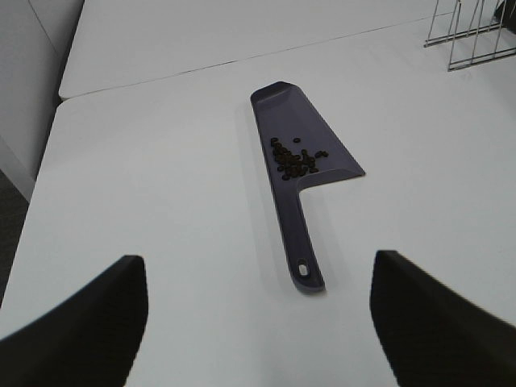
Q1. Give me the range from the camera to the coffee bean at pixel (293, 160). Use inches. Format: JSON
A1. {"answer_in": 19.9}

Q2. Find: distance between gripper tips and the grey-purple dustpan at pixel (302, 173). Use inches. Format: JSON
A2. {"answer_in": 14.6}

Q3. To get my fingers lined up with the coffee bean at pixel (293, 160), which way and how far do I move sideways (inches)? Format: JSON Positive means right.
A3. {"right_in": 2.1}

